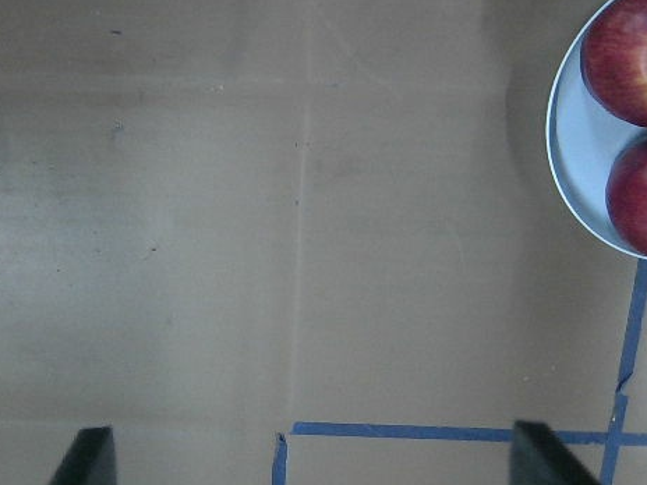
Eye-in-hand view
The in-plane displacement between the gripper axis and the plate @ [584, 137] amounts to 0.191 m right and 0.073 m up.
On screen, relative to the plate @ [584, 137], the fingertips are lower.
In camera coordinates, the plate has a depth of 0.408 m.
